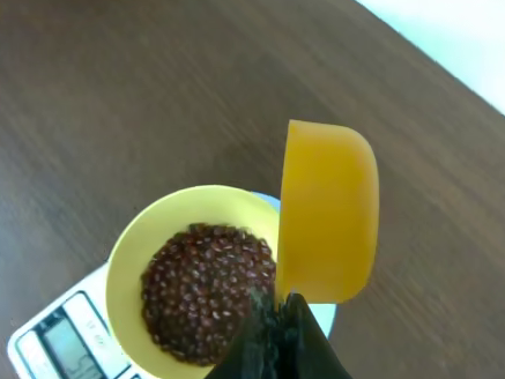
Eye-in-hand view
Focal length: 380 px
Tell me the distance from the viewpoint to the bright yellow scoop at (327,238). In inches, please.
4.2 inches
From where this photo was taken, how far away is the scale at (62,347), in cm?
25.7 centimeters
